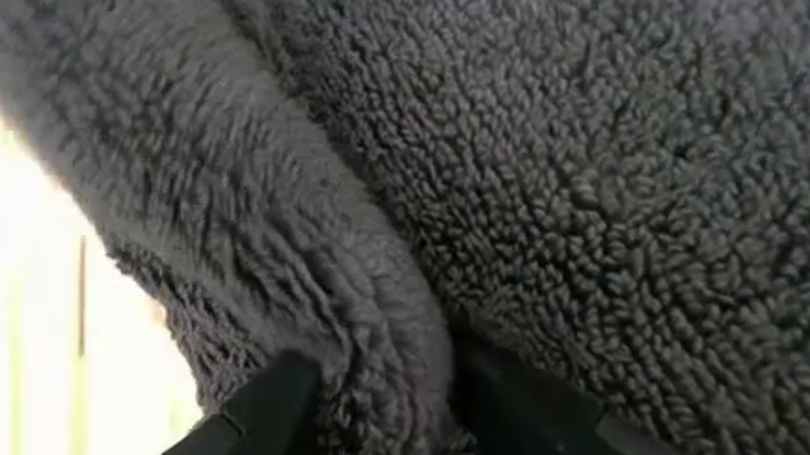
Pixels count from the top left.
| distance from fingertips to the towel seen at <388, 360> | 19 millimeters. |
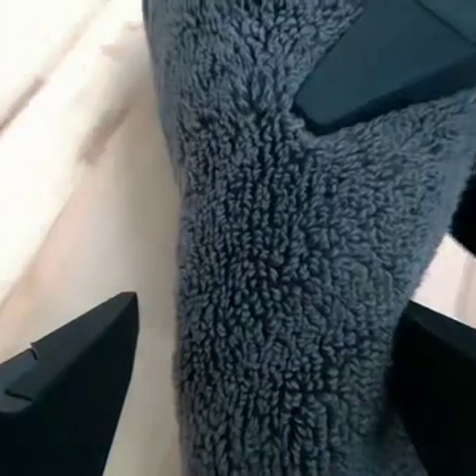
| distance from fingertips to the towel seen at <312, 266> | 35 millimeters. |
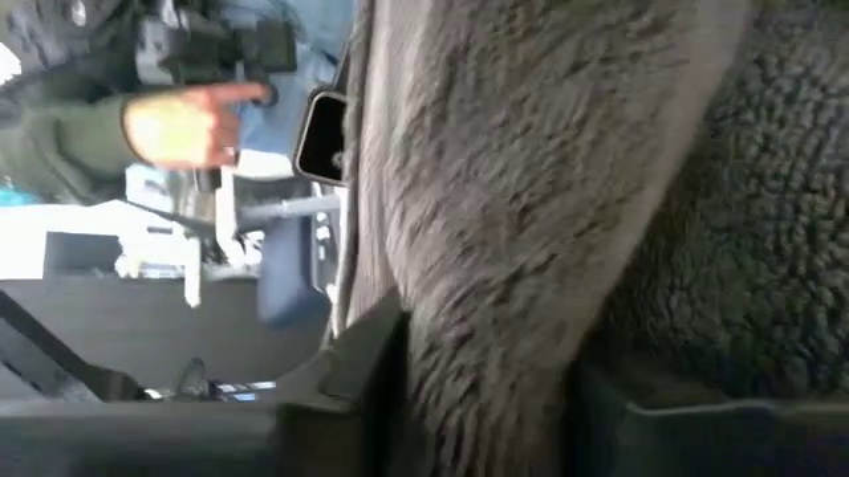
| distance from fingertips to the towel seen at <491, 346> | 33 millimeters. |
